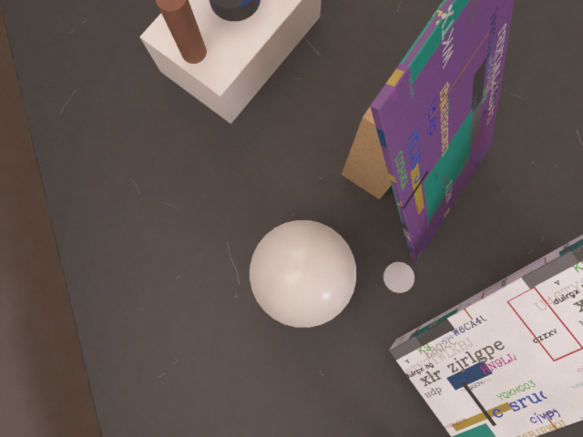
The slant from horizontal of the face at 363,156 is 90 deg.
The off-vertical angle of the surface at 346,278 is 38 deg.
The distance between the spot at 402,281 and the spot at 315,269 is 9.0 centimetres.
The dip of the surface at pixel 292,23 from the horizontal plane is 90 deg.
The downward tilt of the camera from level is 80 deg.
